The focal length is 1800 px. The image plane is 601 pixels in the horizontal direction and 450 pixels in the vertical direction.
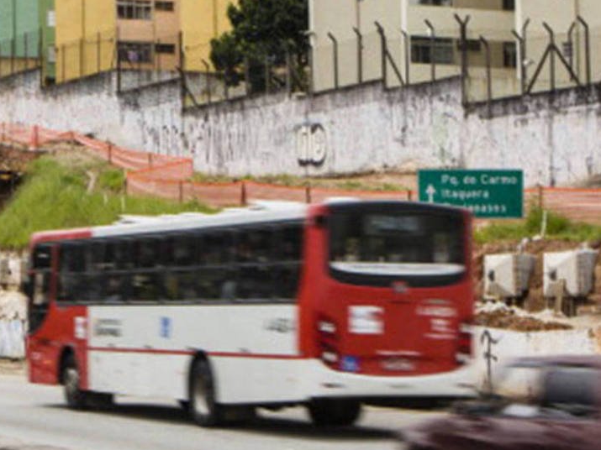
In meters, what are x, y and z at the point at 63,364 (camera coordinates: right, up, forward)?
(-4.13, -2.44, 31.31)

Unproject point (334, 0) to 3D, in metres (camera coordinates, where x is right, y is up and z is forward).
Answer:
(1.45, 9.48, 75.75)

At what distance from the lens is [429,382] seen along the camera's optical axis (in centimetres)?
2390

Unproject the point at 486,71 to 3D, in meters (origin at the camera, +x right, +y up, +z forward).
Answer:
(5.84, 4.82, 56.44)

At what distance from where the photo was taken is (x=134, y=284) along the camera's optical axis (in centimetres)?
2828

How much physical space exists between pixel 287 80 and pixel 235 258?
39.8 m

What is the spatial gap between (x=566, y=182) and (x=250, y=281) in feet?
91.3

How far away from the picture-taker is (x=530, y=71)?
57.7 metres

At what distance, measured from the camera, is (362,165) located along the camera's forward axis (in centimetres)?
6022

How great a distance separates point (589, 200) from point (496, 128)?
10.2 meters

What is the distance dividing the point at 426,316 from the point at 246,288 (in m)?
2.64

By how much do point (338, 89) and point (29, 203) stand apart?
15608mm

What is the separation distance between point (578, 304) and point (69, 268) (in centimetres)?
1313

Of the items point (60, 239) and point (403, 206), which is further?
point (60, 239)

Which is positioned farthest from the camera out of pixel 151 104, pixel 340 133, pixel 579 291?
pixel 151 104

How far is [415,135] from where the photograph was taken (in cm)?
5728

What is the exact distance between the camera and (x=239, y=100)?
220ft

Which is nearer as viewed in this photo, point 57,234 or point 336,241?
point 336,241

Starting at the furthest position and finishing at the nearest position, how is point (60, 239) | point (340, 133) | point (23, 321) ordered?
point (340, 133), point (23, 321), point (60, 239)

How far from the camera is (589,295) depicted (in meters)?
39.0

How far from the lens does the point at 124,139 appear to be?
76757 millimetres

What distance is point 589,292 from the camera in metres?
39.0

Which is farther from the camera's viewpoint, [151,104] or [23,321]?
[151,104]
